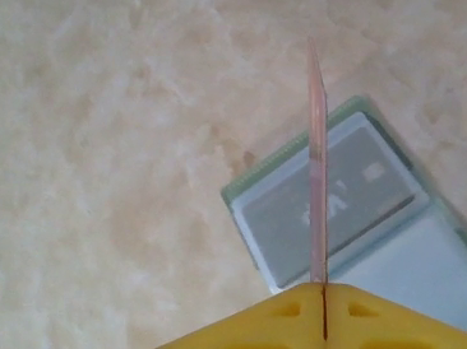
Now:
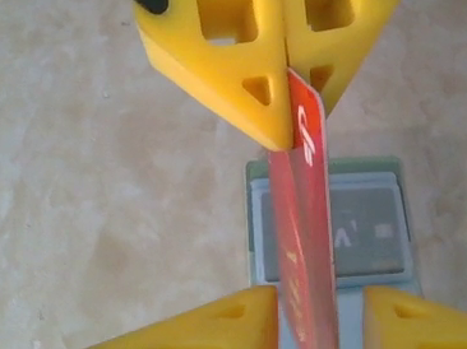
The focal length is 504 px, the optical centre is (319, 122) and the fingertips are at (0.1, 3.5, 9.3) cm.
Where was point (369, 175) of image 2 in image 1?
[335, 129]
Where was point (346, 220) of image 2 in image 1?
[332, 184]
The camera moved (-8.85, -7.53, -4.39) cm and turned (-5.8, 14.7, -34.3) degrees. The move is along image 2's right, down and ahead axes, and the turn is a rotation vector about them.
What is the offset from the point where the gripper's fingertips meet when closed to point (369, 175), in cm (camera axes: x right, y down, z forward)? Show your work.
Match in image 1: (335, 129)
Lens distortion: small
With the camera's turn undone = (335, 129) rotated by (5.8, -14.7, 34.3) degrees = (220, 50)
Parallax in x = 220 - 369 = -149 px
Pixels from centre = 220 - 319 = -99 px
Depth = (focal length * move right - pixels from centre * move ahead) / parallax = (504 * (-8.85) - (-99) * (-4.39)) / (-149) = (-4460.4 - 434.61) / (-149) = -4895.01 / (-149) = 32.9 cm
Right of the camera = (x - centre x) * depth / focal length = (369 - 319) * 32.9 / 504 = 3.3 cm
Down from the camera = (y - centre y) * depth / focal length = (175 - 122) * 32.9 / 504 = 3.5 cm
Offset = (right, down, depth) - fingertips = (3.3, 3.5, 32.9) - (0.1, 3.5, 9.3) = (3.2, 0.0, 23.6) cm
Between the fingers? no
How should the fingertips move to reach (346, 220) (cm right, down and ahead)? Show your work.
Match in image 1: (332, 184)
Lens distortion: small
With the camera's turn undone = (332, 184) rotated by (5.8, -14.7, 34.3) degrees = (185, 95)
Parallax in x = 185 - 346 = -161 px
Pixels from centre = 185 - 319 = -134 px
Depth = (focal length * move right - pixels from centre * move ahead) / parallax = (504 * (-8.85) - (-134) * (-4.39)) / (-161) = (-4460.4 - 588.26) / (-161) = -5048.66 / (-161) = 31.4 cm
Right of the camera = (x - centre x) * depth / focal length = (346 - 319) * 31.4 / 504 = 1.7 cm
Down from the camera = (y - centre y) * depth / focal length = (220 - 122) * 31.4 / 504 = 6.1 cm
Offset = (right, down, depth) - fingertips = (1.7, 6.1, 31.4) - (0.1, 3.5, 9.3) = (1.6, 2.6, 22.1) cm
Between the fingers? no
